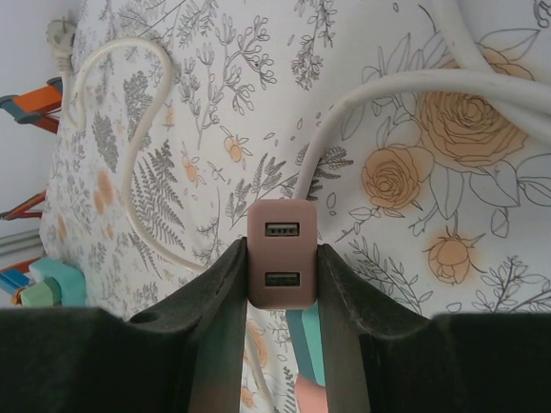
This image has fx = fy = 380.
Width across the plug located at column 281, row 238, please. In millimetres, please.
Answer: 24 millimeters
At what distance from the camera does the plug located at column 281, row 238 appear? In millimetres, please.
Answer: 135 millimeters
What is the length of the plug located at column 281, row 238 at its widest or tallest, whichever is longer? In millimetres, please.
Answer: 39 millimeters
